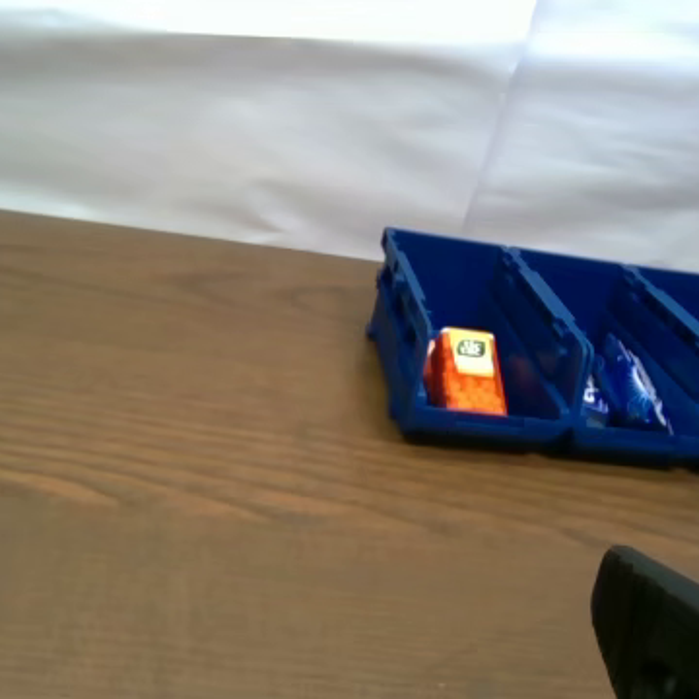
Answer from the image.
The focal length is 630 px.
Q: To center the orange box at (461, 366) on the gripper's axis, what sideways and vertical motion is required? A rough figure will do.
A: 10 centimetres to the right, 11 centimetres down
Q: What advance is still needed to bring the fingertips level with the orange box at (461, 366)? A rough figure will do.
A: ~28 centimetres
